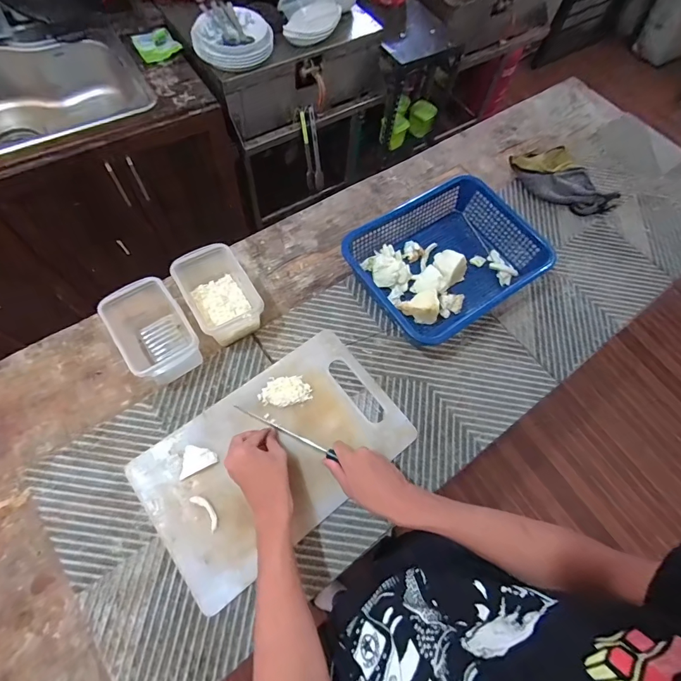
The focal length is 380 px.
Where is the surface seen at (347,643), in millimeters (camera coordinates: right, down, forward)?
(7, 339, 424)

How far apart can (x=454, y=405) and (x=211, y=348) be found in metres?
0.437

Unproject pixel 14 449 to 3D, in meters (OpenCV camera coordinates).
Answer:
(-0.503, 0.168, 0.585)

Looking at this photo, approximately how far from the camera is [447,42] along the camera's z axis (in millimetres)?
1281

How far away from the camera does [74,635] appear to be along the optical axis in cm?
50.1

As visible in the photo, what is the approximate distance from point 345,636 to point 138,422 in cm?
43.0

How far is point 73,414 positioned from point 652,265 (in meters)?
1.149

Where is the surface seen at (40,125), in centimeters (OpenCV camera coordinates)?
(-100.1, -71.6, 126.2)

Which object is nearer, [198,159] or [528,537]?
[528,537]

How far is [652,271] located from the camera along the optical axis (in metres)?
0.806

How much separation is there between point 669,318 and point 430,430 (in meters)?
2.064

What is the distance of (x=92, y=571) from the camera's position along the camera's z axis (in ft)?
1.727

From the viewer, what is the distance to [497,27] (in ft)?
4.647

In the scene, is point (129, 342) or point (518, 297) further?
point (518, 297)

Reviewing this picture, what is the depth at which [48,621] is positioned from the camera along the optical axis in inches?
19.94

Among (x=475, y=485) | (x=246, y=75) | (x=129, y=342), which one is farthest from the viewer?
(x=475, y=485)

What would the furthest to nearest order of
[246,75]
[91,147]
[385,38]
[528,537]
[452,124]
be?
[452,124], [385,38], [246,75], [91,147], [528,537]

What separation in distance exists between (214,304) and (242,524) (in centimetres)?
35.6

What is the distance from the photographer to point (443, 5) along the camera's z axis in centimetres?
125.2

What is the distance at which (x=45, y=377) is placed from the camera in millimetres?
635

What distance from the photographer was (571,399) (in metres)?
1.667

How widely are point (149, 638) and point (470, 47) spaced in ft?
6.507

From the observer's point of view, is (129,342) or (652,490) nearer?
(129,342)
